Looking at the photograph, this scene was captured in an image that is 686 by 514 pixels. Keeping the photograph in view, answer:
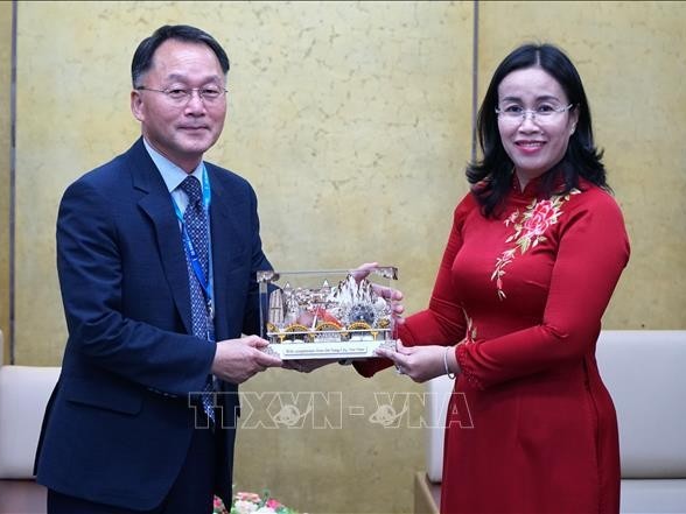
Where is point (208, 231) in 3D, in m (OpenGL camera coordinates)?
(-0.33, 0.06, -2.59)

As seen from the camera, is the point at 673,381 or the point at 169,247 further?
the point at 673,381

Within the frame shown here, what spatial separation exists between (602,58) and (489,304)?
2.39 metres

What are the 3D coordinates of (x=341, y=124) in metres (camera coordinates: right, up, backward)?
(-0.01, 0.57, -4.53)

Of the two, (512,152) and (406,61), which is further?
(406,61)

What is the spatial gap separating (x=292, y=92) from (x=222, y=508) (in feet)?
6.30

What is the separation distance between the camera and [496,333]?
102 inches

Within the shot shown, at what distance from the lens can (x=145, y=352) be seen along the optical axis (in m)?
2.37

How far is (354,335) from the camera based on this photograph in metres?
2.68

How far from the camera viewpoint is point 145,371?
2388mm

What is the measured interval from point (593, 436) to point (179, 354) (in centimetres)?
99

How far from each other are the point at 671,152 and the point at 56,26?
107 inches

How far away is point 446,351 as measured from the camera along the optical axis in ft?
8.71

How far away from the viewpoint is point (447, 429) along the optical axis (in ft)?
8.99

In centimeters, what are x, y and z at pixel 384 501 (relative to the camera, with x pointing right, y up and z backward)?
(18, -108, -464)

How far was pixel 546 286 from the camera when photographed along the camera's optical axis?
2493 mm

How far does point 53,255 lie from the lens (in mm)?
4476

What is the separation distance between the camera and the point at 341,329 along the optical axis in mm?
2678

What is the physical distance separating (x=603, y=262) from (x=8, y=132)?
3406 millimetres

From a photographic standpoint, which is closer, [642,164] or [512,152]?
[512,152]

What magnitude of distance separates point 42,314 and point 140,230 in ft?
7.29
